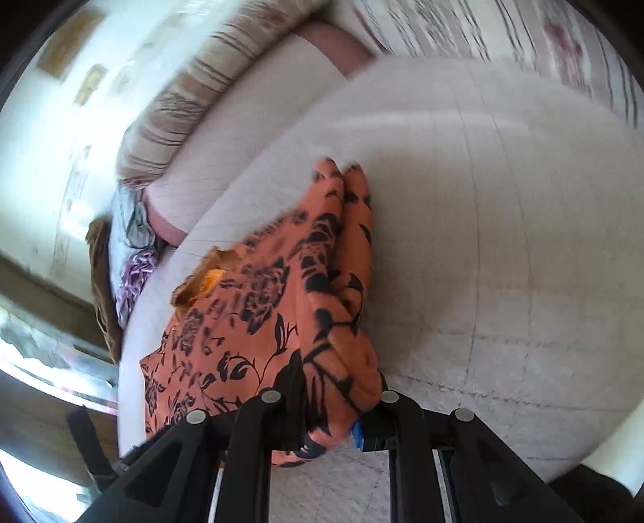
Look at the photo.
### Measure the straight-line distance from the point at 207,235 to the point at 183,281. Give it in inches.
4.3

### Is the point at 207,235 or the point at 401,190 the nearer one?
point at 401,190

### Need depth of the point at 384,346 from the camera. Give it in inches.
6.3

